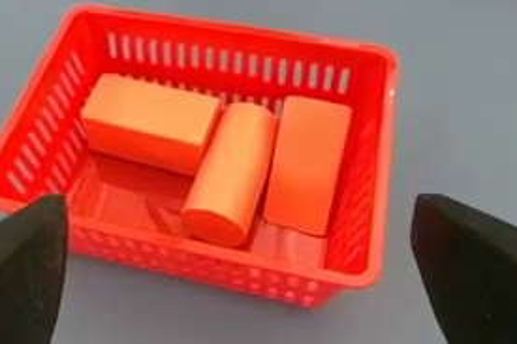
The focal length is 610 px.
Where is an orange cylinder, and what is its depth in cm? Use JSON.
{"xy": [230, 177], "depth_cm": 25.0}
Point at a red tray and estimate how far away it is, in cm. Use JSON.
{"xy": [239, 62], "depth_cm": 27.7}
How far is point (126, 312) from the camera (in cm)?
24.9
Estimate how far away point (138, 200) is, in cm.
28.0
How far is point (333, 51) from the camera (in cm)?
26.0
